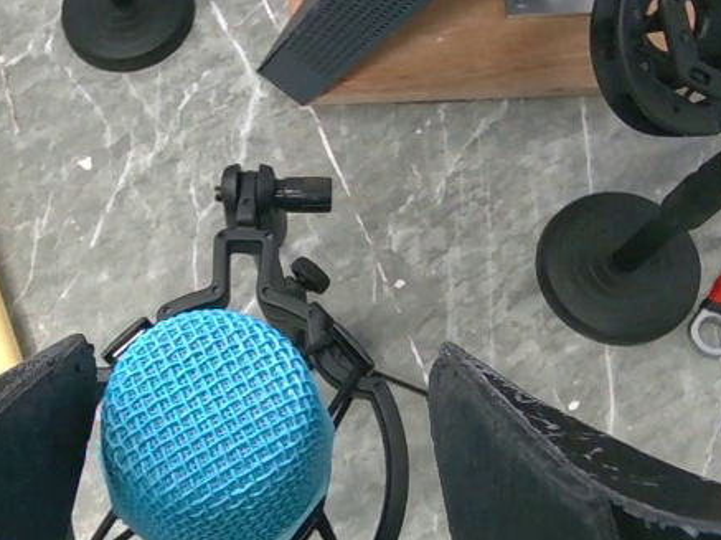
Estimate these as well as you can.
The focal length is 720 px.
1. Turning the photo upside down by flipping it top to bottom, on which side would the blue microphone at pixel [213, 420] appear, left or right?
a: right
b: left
b
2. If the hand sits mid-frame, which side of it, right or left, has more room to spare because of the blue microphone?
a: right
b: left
a
